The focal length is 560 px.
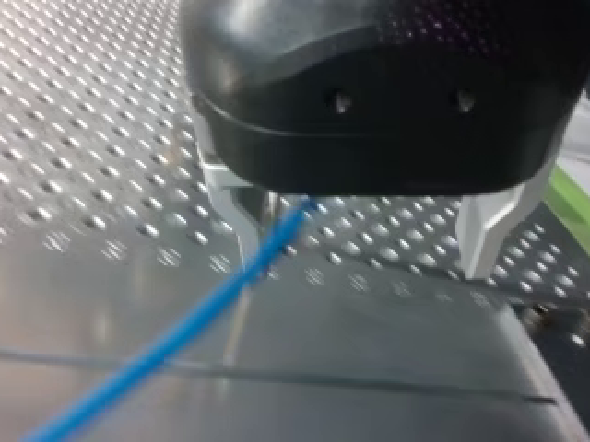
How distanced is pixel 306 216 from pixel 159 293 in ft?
0.304

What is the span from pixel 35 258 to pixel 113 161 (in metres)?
0.078

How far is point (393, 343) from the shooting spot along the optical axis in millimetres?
213

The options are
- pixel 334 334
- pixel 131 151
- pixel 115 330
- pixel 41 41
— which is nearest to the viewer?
pixel 115 330

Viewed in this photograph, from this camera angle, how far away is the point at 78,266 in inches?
8.09

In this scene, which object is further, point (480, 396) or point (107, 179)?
point (107, 179)

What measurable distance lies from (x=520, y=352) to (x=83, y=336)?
0.169 m

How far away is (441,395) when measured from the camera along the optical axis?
0.647 ft

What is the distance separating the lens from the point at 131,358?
178 millimetres

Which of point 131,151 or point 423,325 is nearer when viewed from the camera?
point 423,325

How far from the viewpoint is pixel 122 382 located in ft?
0.556

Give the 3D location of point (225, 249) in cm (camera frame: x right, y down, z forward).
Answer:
(-2.9, 1.2, 23.6)

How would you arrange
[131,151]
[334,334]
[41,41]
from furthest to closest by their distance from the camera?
[41,41]
[131,151]
[334,334]

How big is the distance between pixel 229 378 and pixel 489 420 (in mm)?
93

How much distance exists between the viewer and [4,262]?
198 millimetres

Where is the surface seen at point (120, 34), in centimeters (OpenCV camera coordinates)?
(-12.3, -13.3, 41.1)

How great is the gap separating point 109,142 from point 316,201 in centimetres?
10.5

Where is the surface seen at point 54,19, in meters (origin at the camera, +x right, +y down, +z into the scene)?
(-0.164, -0.138, 0.399)

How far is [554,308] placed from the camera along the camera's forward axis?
0.254 meters

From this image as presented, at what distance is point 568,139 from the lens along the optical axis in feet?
1.739

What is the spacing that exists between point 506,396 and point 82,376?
148mm

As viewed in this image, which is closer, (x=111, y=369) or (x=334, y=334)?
(x=111, y=369)

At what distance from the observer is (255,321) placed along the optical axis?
20.5 cm
